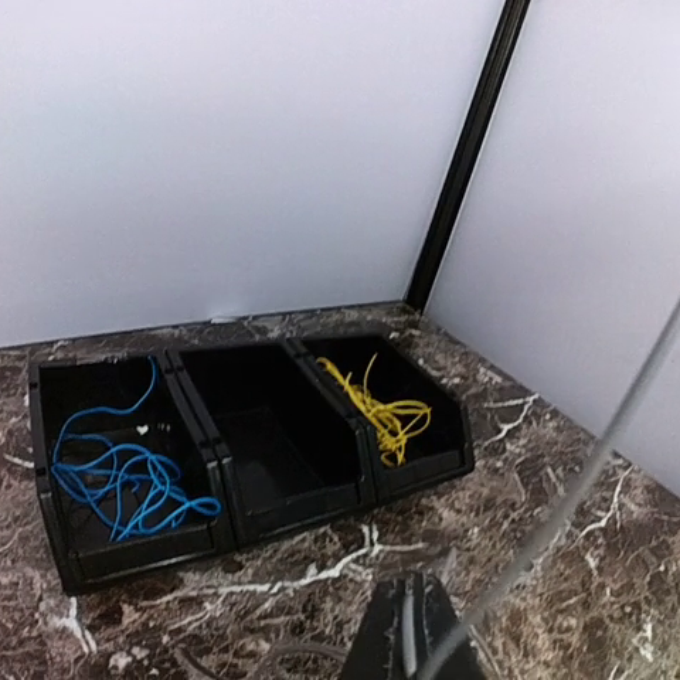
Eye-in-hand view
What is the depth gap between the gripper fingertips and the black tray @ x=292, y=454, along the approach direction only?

29.1 cm or so.

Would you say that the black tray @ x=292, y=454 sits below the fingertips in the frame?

No.

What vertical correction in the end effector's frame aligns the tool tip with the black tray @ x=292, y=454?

It's 18.3 cm down in the gripper's frame.

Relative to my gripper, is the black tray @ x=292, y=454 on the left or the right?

I'm going with left.

